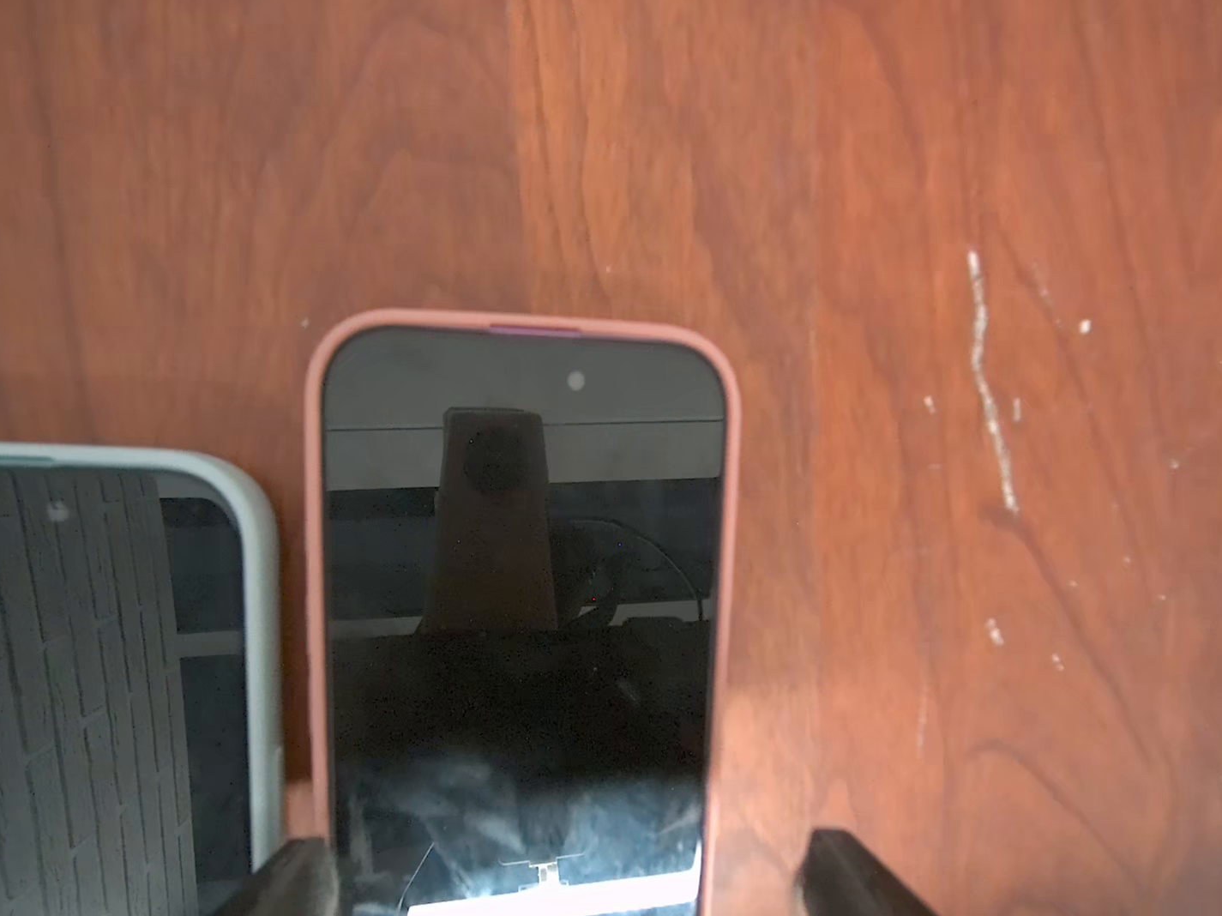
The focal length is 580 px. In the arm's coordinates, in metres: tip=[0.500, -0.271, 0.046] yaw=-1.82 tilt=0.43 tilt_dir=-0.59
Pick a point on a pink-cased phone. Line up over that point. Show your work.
Pink-cased phone: at (308, 802)
Going straight down, the gripper lands at: (563, 782)
Gap right in the picture ≈ -0.051 m
Gap up in the picture ≈ -0.004 m
Picture right, in the arm's axes = (cos(yaw), sin(yaw)) = (cos(-1.82), sin(-1.82)) = (-0.247, -0.969)
Picture up, in the arm's axes = (-sin(yaw), cos(yaw)) = (0.969, -0.247)
Move = gap right × picture right + gap up × picture up = -0.051 × (-0.247, -0.969) + (-0.004) × (0.969, -0.247) = (0.009, 0.050) m
Target = tip + move = (0.500, -0.271) + (0.009, 0.050) = (0.509, -0.221) m
Length of the move = √(0.009² + 0.050²) = 0.051 m
Already lined up (within 0.02 m)? 0.051 ≥ 0.02, so no
